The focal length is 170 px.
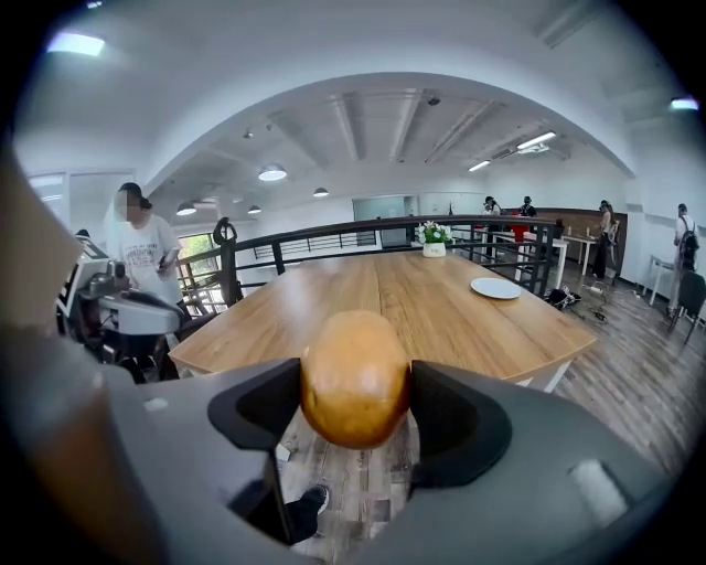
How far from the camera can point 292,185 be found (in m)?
5.837

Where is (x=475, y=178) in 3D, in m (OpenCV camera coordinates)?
(4.736, -3.980, 5.113)

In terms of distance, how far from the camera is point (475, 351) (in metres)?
0.238

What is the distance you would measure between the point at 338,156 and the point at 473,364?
6.699 metres

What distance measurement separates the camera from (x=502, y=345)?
0.231m

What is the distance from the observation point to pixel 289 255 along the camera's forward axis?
690.8cm

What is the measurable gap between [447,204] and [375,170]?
305.7cm

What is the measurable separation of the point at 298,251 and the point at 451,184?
6.791 metres

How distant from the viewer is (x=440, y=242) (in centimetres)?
81.8

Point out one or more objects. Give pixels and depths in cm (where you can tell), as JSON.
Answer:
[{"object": "small flower pot", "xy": [434, 236], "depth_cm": 79.7}, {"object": "person", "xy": [137, 248]}, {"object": "plate", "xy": [495, 288], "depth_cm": 41.3}]

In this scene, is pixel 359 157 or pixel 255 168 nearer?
pixel 255 168

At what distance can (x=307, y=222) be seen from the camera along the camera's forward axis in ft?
20.686

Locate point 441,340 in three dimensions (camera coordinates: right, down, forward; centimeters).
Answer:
(16.1, 11.6, 28.2)

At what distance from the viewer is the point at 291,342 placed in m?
0.324

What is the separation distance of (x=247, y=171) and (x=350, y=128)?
3.622 metres

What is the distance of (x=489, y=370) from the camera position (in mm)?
197

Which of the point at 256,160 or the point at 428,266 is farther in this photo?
the point at 256,160

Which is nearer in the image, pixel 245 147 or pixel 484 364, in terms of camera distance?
pixel 484 364
